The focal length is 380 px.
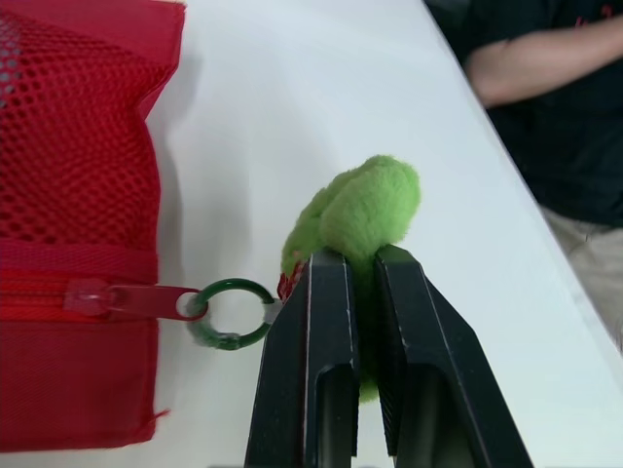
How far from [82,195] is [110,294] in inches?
1.67

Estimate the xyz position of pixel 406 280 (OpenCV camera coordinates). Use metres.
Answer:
(0.018, 0.009, 0.073)

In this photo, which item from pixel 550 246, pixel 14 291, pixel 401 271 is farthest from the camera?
pixel 550 246

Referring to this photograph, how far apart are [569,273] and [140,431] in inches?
12.57

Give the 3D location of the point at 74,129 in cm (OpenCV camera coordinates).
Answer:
(-9.4, -4.1, 14.5)

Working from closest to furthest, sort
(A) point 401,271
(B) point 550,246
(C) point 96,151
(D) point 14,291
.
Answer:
(A) point 401,271
(D) point 14,291
(C) point 96,151
(B) point 550,246

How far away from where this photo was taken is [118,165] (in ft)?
0.492

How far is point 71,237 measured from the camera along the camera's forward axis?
0.122 metres

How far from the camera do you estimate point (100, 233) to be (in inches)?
5.07

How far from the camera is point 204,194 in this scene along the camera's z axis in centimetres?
18.1

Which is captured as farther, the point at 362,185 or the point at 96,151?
the point at 96,151

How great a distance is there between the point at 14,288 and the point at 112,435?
5.0cm

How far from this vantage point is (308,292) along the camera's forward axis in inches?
2.73

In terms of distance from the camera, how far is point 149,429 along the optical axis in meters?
0.107

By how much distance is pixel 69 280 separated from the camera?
0.367 feet

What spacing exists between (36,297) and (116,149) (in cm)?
7.1

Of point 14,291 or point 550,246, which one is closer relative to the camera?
point 14,291

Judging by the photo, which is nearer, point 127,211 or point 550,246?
point 127,211

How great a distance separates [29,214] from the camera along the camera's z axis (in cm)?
12.1

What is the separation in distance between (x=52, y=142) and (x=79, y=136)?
0.033ft

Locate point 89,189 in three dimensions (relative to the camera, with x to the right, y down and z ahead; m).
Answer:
(-0.082, -0.016, 0.136)

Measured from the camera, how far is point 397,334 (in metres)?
0.063

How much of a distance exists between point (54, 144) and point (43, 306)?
0.065m
